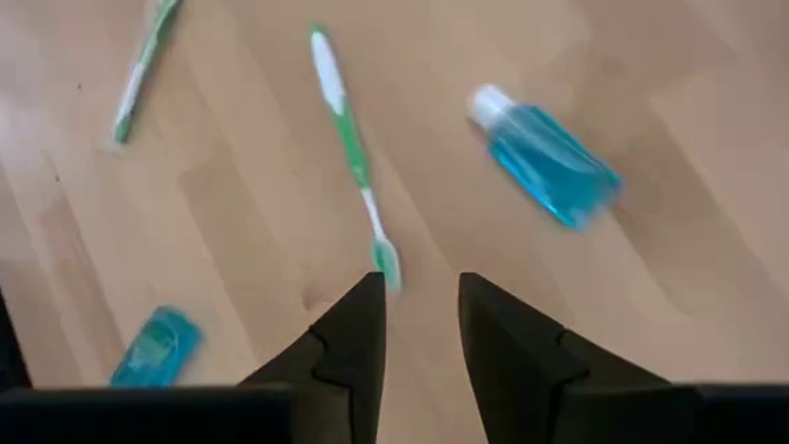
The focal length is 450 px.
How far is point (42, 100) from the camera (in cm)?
35.9
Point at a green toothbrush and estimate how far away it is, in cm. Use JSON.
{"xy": [385, 260], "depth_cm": 26.6}
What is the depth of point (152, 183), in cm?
32.5
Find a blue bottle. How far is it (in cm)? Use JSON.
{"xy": [556, 170], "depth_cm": 24.2}
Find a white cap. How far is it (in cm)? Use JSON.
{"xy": [489, 103], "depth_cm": 26.3}
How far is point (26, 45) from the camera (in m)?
0.369
